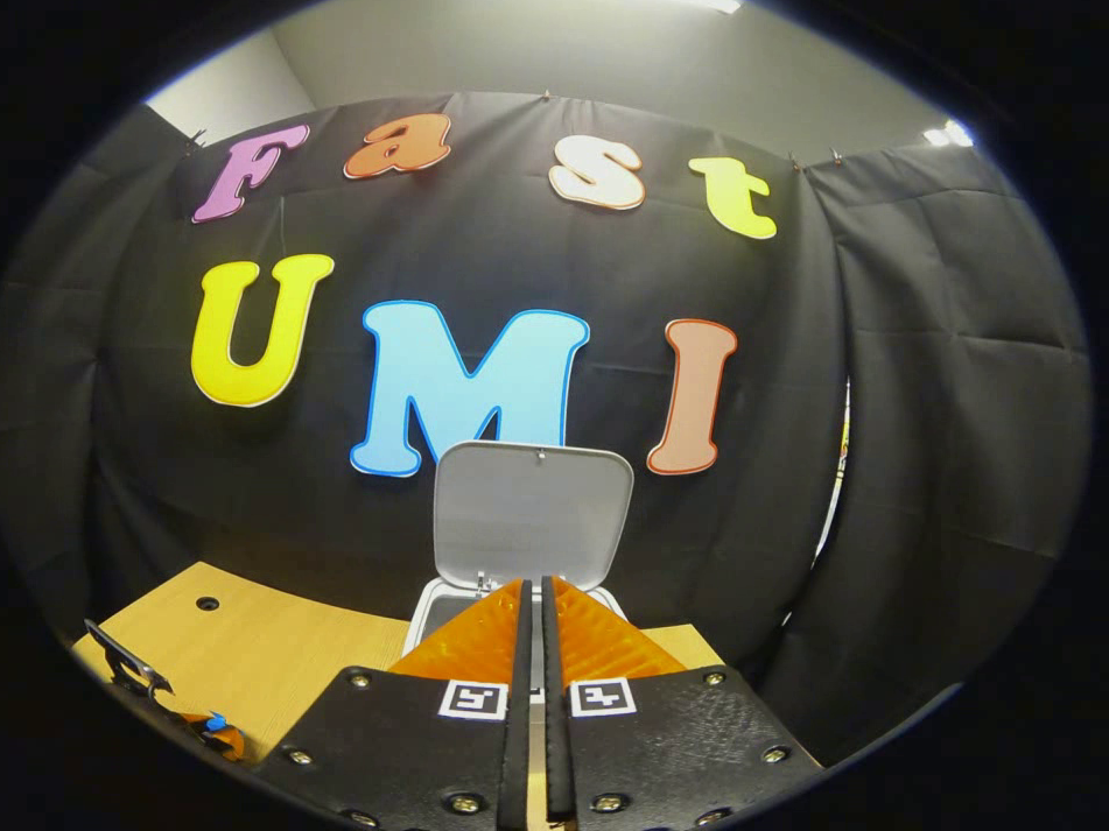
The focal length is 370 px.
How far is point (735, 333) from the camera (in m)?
0.582
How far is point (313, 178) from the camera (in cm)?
47.5
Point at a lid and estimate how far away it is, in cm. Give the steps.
Position in the image: (527, 500)
Edge pixels: (433, 513), (624, 517)
Size in pixels = √((624 - 433)² + (517 - 513)²) = 191 px
Real size ≈ 19.1 cm
Distance = focal length × real size / size in pixels = 370 × 19.1 / 191 = 37.0 cm
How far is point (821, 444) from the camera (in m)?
0.590
